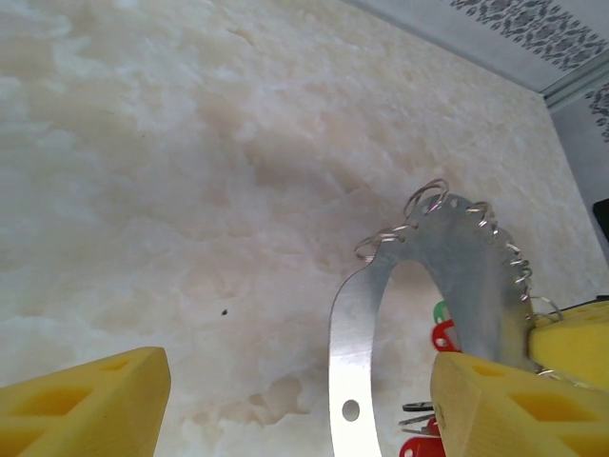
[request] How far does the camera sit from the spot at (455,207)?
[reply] 18.2 centimetres
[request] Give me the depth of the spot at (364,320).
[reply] 15.6 centimetres
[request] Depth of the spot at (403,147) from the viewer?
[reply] 41.2 centimetres
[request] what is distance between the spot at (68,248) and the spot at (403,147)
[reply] 33.3 centimetres
